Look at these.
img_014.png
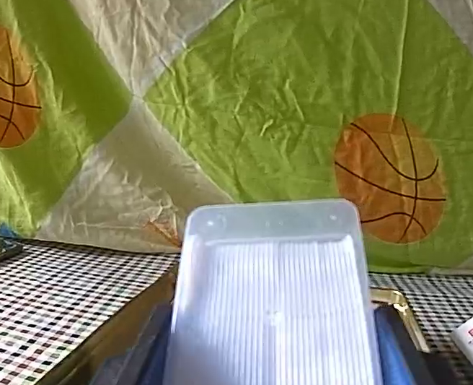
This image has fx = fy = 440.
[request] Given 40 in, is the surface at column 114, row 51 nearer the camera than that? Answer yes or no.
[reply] Yes
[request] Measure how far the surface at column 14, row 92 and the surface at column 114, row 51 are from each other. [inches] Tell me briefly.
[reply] Roughly 5.6 in.
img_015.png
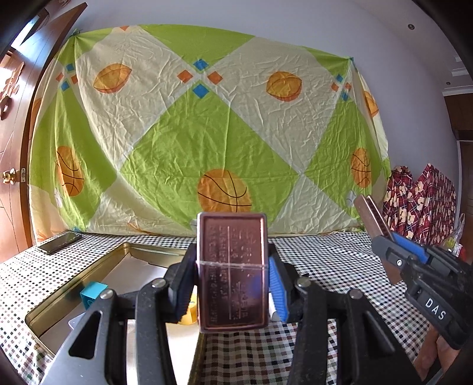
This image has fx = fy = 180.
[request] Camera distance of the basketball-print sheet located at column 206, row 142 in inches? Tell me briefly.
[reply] Somewhere near 18.3 in.
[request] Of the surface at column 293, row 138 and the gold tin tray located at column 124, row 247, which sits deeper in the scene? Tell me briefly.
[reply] It's the surface at column 293, row 138.
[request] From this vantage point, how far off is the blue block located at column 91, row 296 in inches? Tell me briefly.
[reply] It's 6.3 in away.
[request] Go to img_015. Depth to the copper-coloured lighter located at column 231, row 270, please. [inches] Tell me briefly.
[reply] Estimated at 3.8 in.
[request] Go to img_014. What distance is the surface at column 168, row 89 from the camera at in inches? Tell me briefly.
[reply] That's 20.1 in.
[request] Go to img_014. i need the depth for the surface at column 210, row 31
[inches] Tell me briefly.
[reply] I'd say 19.4 in.
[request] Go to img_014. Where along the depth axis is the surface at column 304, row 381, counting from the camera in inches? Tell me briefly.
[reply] Roughly 3.7 in from the viewpoint.
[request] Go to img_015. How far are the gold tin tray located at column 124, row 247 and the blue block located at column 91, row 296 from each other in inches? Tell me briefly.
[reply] The distance is about 6.4 in.
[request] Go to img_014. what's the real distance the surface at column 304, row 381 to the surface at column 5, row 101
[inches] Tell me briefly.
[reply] About 21.3 in.
